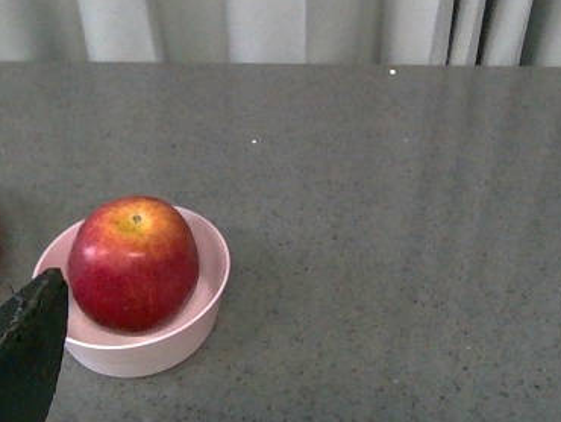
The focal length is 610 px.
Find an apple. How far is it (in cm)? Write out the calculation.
Position in the image: (134, 257)
Edge pixels: (103, 205), (161, 322)
Size in pixels = √((161 − 103)² + (322 − 205)²) = 131 px
Real size ≈ 7.8 cm
Depth = focal length × real size ÷ size in pixels = 610 × 7.8 ÷ 131 = 36.3 cm
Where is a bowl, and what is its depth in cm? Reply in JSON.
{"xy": [112, 354], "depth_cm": 34.1}
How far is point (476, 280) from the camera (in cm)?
42.6
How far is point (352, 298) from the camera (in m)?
0.413
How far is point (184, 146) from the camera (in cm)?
57.2
